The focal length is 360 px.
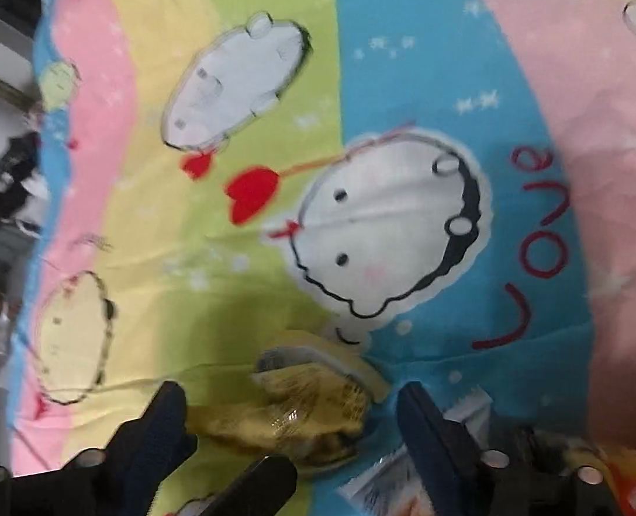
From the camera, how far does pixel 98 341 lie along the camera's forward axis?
24.7 centimetres

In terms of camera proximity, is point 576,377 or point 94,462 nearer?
point 94,462

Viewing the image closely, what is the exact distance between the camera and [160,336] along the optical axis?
21.7 centimetres

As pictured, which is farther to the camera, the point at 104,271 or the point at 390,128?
the point at 104,271

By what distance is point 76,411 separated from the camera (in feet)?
0.763

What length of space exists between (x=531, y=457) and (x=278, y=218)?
0.568 ft

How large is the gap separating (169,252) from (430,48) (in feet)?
0.743

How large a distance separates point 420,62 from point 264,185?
12.9cm

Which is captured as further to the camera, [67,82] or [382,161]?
[67,82]

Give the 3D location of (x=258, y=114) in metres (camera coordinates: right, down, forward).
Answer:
(-0.042, -0.107, 0.249)

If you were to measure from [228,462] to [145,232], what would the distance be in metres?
0.187

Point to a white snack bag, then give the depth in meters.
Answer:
(411, 506), 0.089 meters

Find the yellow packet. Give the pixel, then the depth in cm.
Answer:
(306, 401), 11.3 cm

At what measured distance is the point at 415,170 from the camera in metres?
0.175

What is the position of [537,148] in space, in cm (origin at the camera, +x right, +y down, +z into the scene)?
(10.8, -5.6, 14.8)

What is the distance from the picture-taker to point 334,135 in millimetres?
208

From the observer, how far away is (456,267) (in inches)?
5.88

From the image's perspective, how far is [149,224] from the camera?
10.37 inches

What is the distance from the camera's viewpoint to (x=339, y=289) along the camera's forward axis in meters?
0.172
